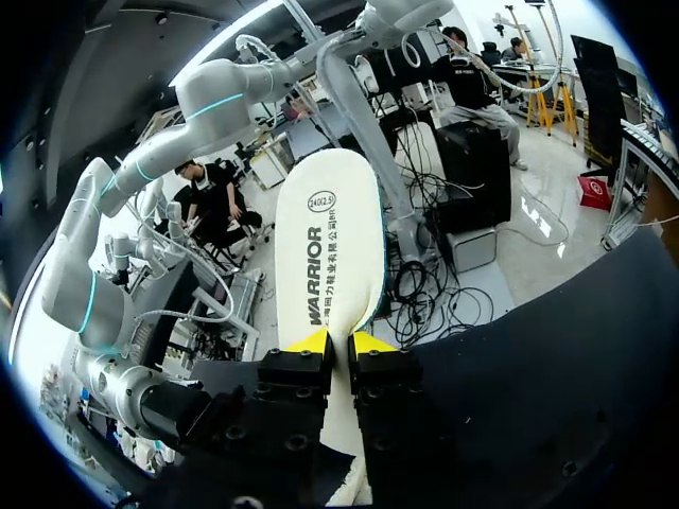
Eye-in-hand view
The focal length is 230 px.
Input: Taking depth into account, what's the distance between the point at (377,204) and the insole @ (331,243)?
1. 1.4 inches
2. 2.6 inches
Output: 1
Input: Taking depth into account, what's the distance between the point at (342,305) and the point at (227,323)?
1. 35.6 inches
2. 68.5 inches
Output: 2
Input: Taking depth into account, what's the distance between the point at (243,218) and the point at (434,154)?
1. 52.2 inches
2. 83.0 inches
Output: 2
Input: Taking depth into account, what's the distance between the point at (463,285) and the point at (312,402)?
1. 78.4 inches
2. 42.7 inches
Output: 2
